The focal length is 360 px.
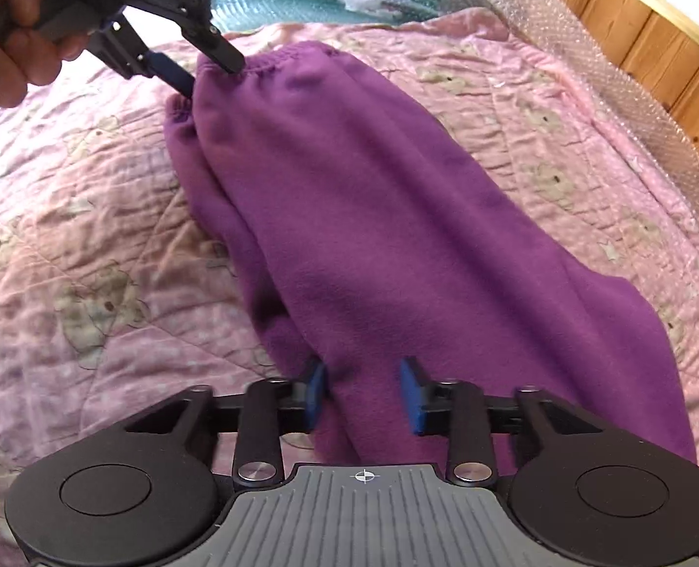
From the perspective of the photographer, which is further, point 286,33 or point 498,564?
point 286,33

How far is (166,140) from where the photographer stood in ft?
0.715

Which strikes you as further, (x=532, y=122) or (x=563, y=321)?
(x=532, y=122)

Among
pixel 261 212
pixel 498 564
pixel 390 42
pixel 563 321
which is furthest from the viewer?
pixel 390 42

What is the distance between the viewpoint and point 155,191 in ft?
0.645

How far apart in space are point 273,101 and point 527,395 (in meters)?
0.236

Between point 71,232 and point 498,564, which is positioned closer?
point 498,564

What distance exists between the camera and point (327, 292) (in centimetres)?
15.5

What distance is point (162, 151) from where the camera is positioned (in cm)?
21.6

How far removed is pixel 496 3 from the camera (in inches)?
13.13

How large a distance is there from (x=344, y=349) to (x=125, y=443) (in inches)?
3.67

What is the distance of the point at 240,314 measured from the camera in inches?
6.75

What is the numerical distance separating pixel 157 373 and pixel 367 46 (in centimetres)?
38.1

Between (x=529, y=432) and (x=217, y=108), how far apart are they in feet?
0.823

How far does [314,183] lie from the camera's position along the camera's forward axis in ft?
0.619

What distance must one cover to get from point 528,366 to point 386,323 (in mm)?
65

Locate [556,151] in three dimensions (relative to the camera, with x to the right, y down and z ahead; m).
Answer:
(0.199, -0.130, 0.296)

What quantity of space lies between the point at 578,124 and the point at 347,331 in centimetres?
38.8

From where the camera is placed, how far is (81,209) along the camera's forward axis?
179 mm

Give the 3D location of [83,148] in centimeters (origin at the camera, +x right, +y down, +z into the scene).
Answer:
(-20.0, -10.0, 20.6)

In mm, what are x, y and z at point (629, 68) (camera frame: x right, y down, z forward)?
(337, -268, 287)

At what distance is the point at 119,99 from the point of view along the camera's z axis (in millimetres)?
237

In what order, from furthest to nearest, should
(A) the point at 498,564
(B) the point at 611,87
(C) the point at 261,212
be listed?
(B) the point at 611,87 → (C) the point at 261,212 → (A) the point at 498,564
